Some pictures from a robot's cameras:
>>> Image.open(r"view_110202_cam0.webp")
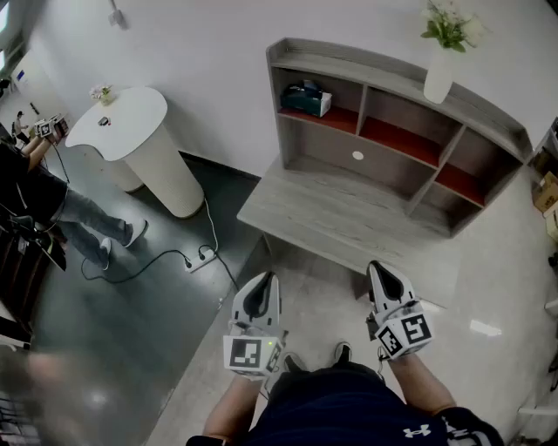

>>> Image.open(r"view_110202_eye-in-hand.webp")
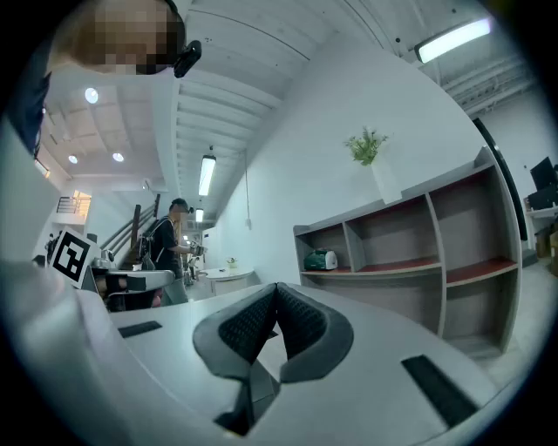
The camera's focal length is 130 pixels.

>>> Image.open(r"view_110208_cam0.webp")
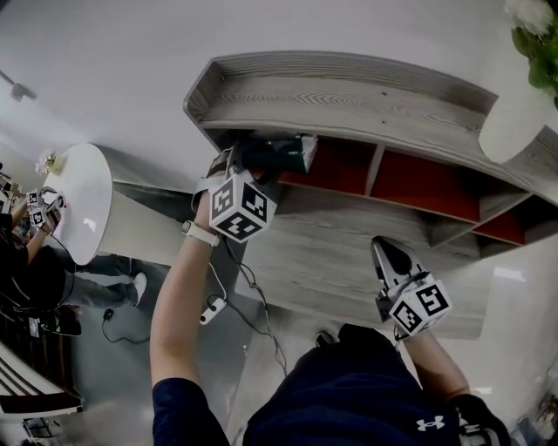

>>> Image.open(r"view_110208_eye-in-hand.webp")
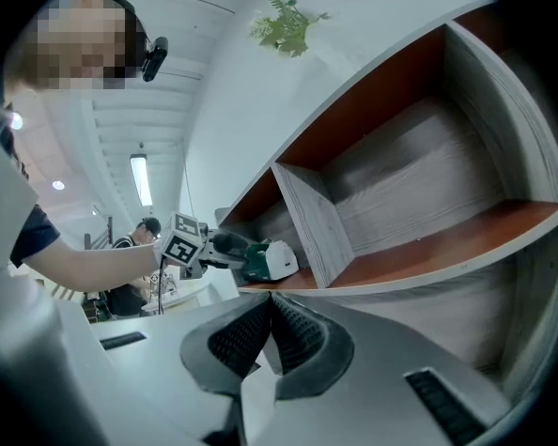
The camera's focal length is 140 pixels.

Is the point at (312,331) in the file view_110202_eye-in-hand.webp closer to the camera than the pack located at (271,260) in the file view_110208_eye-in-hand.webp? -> yes
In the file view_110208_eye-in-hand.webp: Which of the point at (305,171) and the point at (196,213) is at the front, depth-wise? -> the point at (305,171)
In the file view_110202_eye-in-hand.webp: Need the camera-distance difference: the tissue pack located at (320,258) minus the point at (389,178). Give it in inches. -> 9.9 inches
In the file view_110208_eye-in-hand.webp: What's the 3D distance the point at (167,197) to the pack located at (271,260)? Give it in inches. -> 122.2 inches
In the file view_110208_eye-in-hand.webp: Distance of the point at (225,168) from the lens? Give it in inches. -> 25.3 inches
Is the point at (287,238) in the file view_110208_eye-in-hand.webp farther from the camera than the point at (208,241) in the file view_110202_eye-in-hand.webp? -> no
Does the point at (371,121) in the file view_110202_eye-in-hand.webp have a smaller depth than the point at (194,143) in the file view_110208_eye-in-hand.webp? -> yes
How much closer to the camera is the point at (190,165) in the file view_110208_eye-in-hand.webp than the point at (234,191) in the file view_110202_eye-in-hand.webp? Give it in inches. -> 45.1 inches
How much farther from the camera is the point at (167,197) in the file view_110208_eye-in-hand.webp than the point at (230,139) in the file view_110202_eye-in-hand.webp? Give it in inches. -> 25.8 inches
